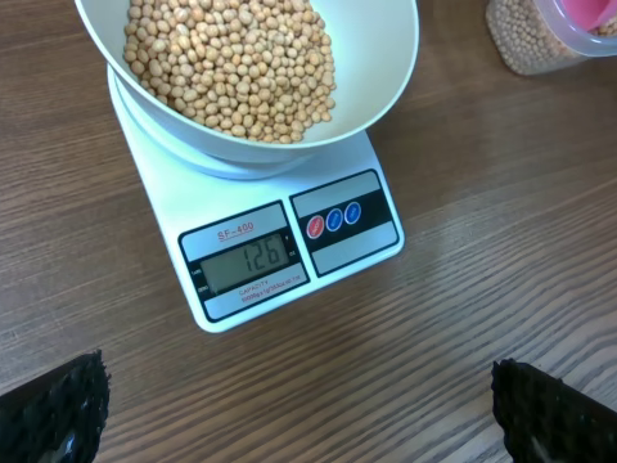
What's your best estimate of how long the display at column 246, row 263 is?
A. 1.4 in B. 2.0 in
B
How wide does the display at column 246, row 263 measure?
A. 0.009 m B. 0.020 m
B
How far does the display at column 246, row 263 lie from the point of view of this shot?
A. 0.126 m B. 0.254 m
B
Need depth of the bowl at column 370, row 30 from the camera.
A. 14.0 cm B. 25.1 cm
B
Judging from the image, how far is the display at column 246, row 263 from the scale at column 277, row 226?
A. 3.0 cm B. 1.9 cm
A
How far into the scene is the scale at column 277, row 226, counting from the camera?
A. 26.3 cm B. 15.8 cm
A
